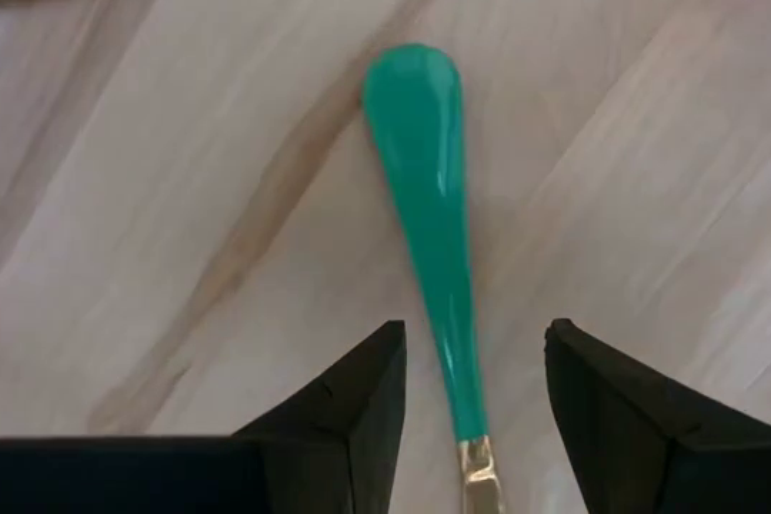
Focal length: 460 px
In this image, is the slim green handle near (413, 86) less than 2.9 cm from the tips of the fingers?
no

